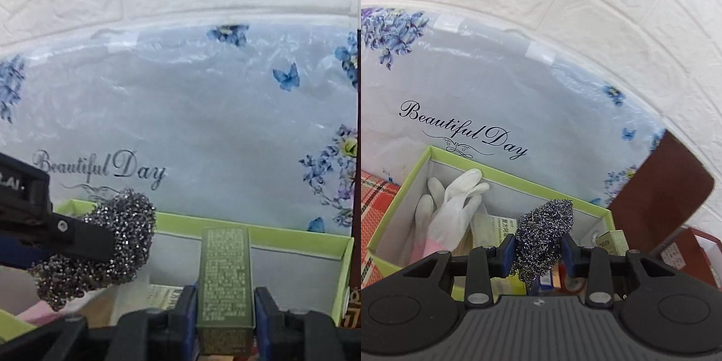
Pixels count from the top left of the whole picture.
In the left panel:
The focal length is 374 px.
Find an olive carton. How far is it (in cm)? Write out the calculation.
Pixel: (225, 281)
Endpoints: (197, 291), (253, 291)
Apparent span = 253 - 197 = 56 px
Actual span ≈ 2.0 cm
Depth = focal length × actual span / apparent span = 374 × 2.0 / 56 = 13.4 cm
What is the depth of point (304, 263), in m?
0.291
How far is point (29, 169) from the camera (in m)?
0.119
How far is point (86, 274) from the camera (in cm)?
18.2
